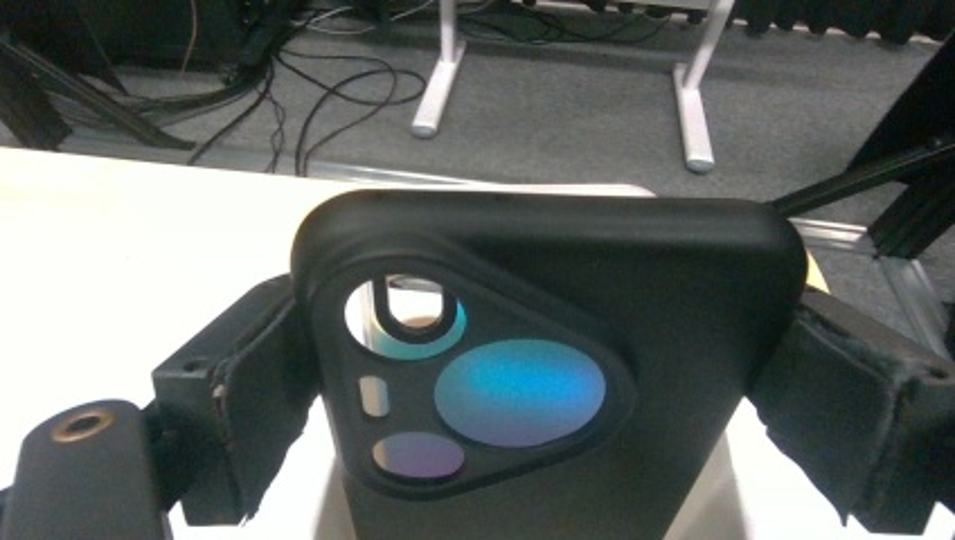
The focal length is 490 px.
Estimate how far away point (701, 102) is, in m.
1.42
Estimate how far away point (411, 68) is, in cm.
154.7
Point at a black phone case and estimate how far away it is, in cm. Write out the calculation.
Position in the image: (541, 372)
Endpoints: (320, 365), (760, 365)
Size in the image = 760 - 320 = 440 px
Physical size ≈ 7.3 cm
Distance from the camera = focal length * physical size / size in the image = 490 * 7.3 / 440 = 8.1 cm
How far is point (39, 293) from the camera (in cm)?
24.7
